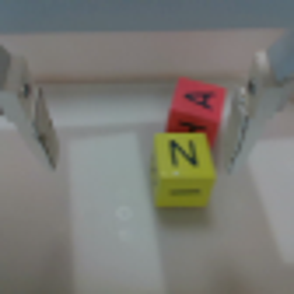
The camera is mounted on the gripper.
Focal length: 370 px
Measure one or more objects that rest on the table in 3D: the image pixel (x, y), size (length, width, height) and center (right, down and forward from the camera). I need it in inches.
1. yellow letter cube: [183, 173]; [1.4, 1.4, 1.3]; [0.8, 0.6, 9.1] in

